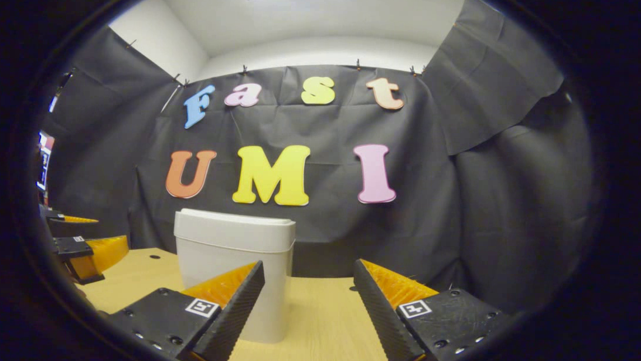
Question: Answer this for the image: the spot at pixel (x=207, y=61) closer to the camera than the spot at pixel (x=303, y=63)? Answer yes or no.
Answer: No.

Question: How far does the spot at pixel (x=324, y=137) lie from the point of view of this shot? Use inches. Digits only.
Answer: 34.9

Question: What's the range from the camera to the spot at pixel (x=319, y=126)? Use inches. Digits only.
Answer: 35.8

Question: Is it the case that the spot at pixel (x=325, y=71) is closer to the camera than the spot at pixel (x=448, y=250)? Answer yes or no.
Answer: No.

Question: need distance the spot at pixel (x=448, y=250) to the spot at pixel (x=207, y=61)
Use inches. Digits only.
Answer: 119.8

